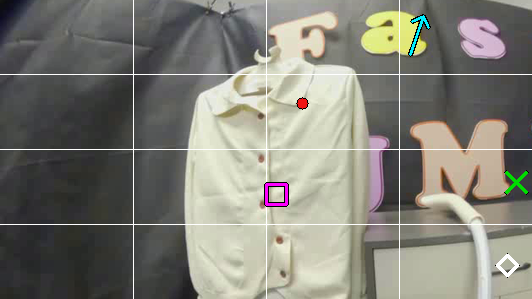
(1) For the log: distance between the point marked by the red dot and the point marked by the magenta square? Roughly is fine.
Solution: 22 cm.
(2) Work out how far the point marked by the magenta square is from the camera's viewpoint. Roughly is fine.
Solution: 54 cm.
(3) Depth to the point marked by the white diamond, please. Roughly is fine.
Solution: 32 cm.
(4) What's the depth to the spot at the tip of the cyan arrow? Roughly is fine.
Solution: 85 cm.
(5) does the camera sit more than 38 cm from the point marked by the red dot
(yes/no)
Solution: Yes.
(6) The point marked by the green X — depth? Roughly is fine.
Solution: 64 cm.
